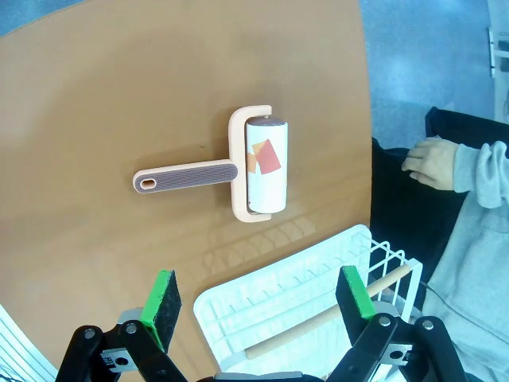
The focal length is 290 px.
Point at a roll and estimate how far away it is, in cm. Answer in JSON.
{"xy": [266, 133], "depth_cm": 29.0}
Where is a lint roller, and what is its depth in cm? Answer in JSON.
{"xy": [255, 167], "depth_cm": 30.9}
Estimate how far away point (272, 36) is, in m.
0.297
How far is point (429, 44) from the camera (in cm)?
136.8
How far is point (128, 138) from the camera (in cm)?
27.6
